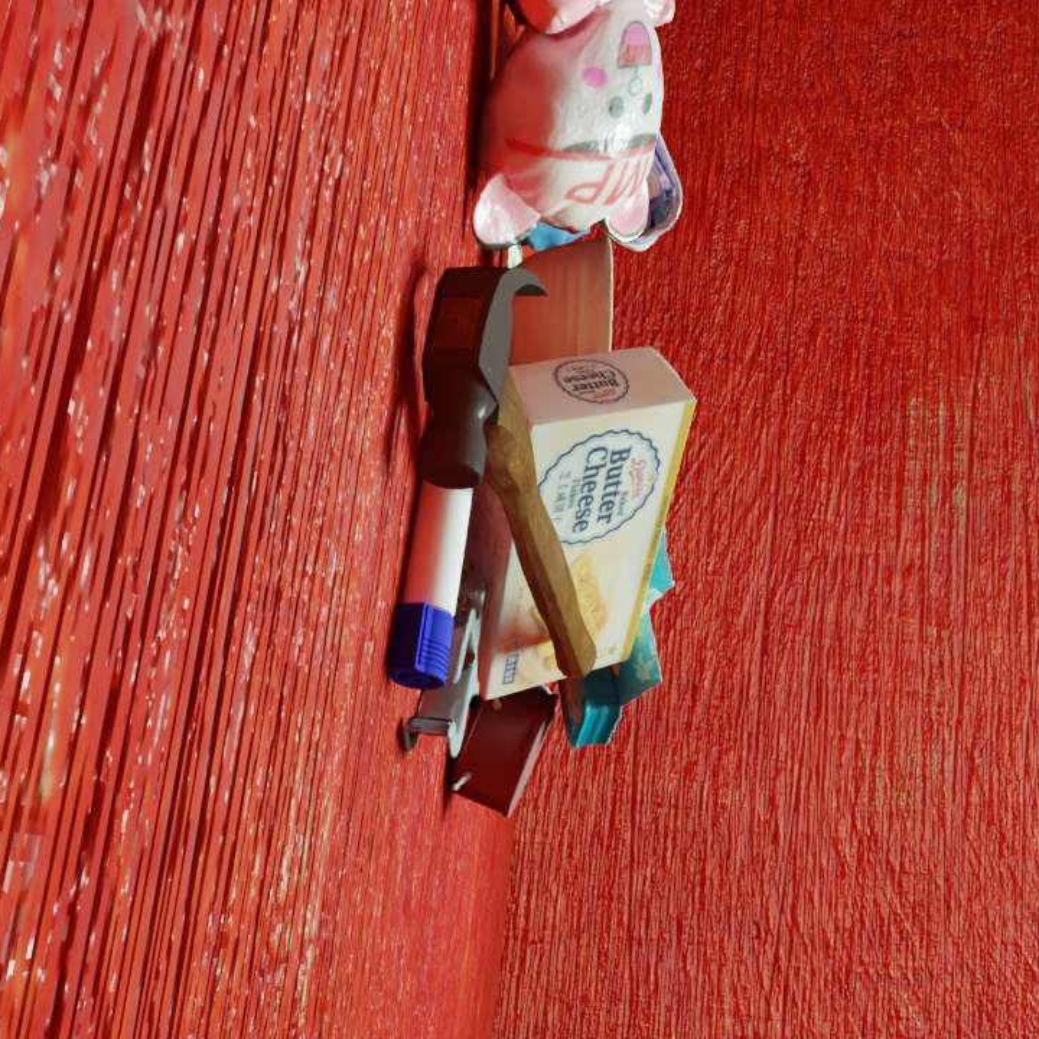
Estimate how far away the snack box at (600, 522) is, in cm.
77.0
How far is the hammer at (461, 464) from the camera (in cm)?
64.1
